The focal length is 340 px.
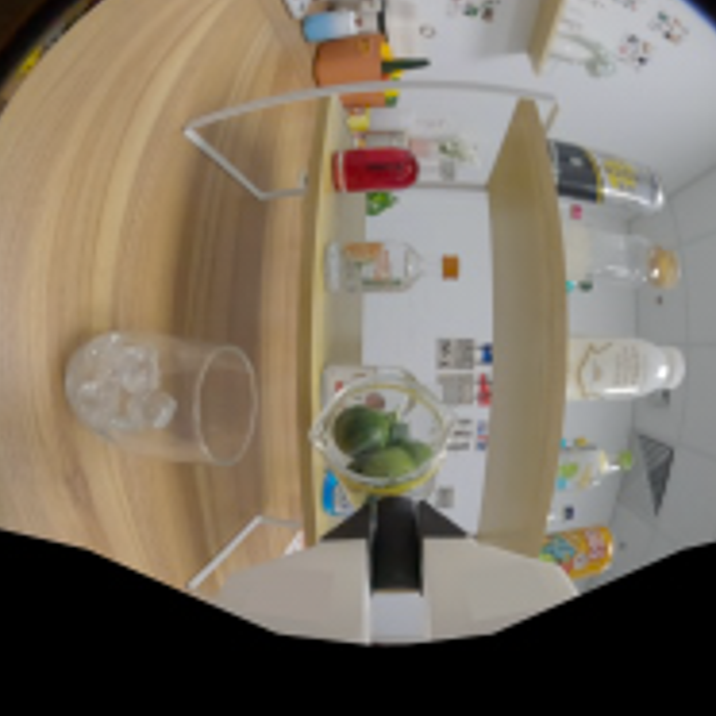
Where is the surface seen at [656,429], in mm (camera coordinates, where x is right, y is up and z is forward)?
(1890, -491, 1470)

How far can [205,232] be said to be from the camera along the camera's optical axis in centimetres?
32.4

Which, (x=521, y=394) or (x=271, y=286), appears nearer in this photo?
(x=521, y=394)

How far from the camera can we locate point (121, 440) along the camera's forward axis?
0.148 m

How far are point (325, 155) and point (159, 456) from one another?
0.228 meters

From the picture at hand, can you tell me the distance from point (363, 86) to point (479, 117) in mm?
1275

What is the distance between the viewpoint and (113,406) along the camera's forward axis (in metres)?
0.139

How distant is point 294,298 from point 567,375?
496 millimetres

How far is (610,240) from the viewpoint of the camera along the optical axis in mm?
196

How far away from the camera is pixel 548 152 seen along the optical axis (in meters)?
0.184

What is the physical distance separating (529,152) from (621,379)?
19.3 centimetres

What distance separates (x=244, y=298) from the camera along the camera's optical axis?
42.5 cm

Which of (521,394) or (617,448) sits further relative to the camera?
(617,448)

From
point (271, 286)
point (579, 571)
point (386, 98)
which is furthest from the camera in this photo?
point (386, 98)

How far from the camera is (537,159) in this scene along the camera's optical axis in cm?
19.0

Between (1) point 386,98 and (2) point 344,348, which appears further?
(1) point 386,98

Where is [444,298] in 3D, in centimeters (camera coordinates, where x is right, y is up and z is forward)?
(52.5, 36.4, 198.5)

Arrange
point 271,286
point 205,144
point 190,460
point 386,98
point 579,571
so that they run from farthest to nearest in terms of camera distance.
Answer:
point 386,98, point 271,286, point 205,144, point 579,571, point 190,460

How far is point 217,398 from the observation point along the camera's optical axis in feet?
0.632

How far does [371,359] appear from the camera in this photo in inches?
81.83

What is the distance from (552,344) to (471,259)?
6.354ft

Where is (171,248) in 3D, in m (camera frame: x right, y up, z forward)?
(-0.180, 0.101, 0.272)

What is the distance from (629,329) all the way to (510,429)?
2.283 meters
